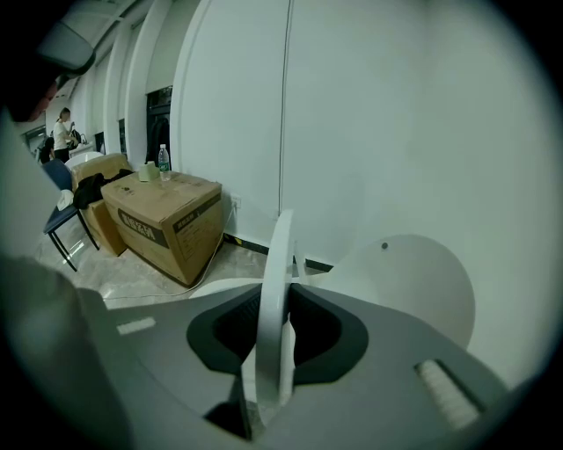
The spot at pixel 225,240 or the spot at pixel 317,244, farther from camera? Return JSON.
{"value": "spot at pixel 225,240"}
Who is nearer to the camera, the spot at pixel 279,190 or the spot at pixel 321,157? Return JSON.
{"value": "spot at pixel 321,157"}
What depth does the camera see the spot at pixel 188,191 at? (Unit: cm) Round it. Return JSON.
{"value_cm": 59}
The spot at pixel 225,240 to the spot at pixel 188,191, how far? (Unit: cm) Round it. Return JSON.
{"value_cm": 56}
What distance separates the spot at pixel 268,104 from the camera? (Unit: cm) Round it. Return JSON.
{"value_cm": 53}
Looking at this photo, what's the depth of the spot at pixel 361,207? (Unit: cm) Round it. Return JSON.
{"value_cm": 71}
